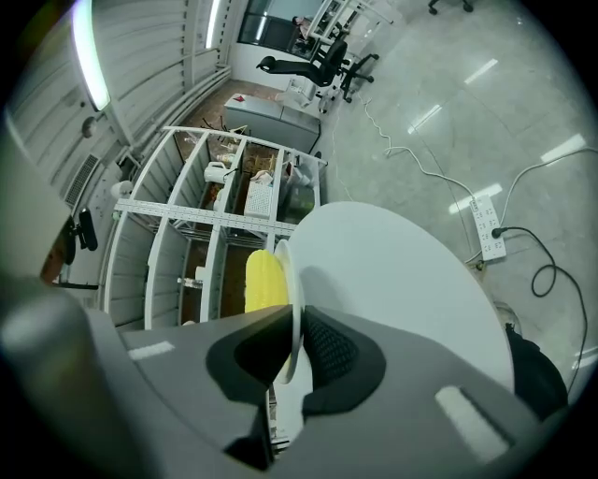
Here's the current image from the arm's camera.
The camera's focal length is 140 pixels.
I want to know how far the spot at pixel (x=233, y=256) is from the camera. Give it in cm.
149.3 cm
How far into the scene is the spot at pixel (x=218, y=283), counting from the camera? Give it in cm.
127.5 cm
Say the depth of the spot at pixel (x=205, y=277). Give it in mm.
823 mm
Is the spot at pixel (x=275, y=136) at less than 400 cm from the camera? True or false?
true
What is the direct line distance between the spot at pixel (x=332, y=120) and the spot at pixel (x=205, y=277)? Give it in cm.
226.7 cm
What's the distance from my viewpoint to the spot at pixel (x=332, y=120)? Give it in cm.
157.1 cm
